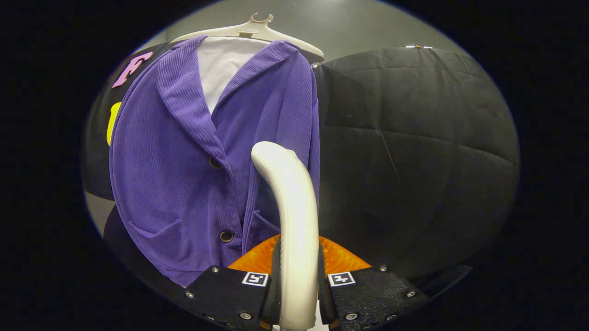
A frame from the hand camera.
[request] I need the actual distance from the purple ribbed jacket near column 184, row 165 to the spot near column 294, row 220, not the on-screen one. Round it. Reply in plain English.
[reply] They're about 15 centimeters apart.
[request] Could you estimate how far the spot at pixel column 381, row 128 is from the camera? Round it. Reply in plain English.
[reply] The camera is 50 centimeters from the spot at pixel column 381, row 128.
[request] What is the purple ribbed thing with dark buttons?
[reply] A corduroy jacket
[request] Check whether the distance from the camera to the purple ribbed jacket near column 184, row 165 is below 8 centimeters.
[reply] No.
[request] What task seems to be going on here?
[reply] The gripper is holding a white handheld tool up to hanging clothing, perhaps to steam it.
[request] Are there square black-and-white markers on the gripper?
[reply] Yes, there is a square black-and-white marker on each side of the gripper.
